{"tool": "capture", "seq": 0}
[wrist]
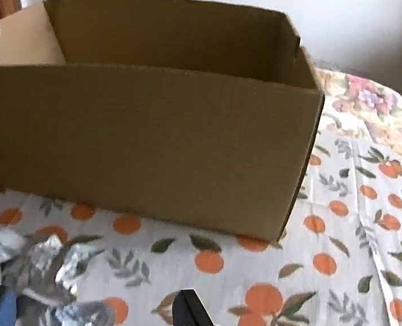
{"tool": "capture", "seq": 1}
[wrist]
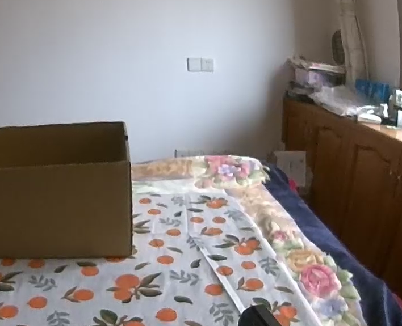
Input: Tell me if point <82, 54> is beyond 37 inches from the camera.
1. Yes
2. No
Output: 1. Yes
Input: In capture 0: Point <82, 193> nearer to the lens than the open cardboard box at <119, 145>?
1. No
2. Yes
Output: 1. No
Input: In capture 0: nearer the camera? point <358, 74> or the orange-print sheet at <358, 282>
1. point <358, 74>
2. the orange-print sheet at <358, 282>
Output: 2. the orange-print sheet at <358, 282>
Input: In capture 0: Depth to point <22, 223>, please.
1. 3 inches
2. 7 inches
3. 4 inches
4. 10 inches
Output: 4. 10 inches
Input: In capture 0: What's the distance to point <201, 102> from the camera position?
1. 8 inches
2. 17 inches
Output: 1. 8 inches
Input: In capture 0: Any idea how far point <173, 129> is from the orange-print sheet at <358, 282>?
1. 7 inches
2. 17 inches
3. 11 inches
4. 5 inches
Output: 1. 7 inches
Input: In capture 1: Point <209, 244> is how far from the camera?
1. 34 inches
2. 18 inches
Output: 2. 18 inches
